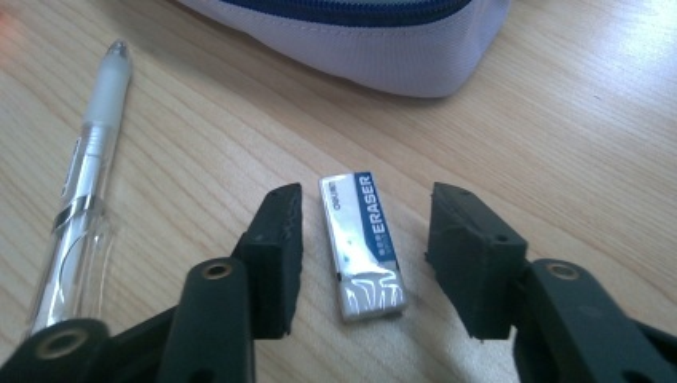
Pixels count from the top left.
Which is nearer to the camera, would you say: the spot at pixel column 344, row 342 or the pen at column 88, row 160?
Answer:
The spot at pixel column 344, row 342.
Report the depth value at the spot at pixel column 88, row 133. In cm, please.
Answer:
Around 12.3 cm.
Checking: how far is the spot at pixel column 246, row 343 from my camera right now? In cm, please.
Answer:
Around 5.1 cm.
Which is closer: the spot at pixel column 118, row 35, the spot at pixel column 224, row 107?
Answer:
The spot at pixel column 224, row 107.
